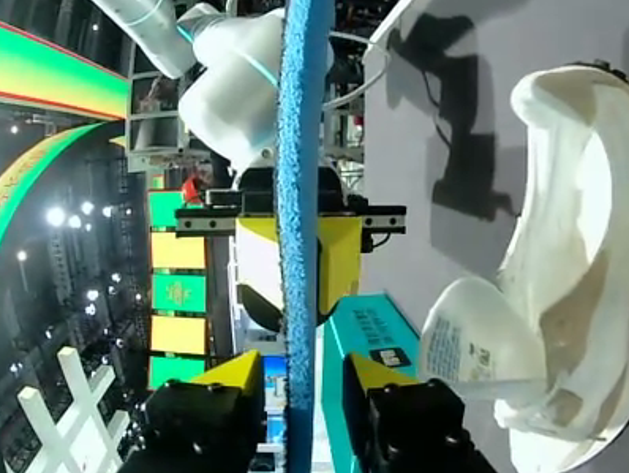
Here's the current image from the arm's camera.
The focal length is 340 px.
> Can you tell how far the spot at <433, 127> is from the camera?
0.47 m
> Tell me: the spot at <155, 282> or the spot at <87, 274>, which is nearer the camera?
The spot at <87, 274>
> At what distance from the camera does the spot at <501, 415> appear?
0.15 m
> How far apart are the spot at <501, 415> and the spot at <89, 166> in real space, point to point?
6.39 m
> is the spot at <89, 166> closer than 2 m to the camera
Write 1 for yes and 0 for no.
0
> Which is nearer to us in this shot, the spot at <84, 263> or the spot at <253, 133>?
The spot at <253, 133>
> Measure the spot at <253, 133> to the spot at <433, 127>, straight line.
0.29 m
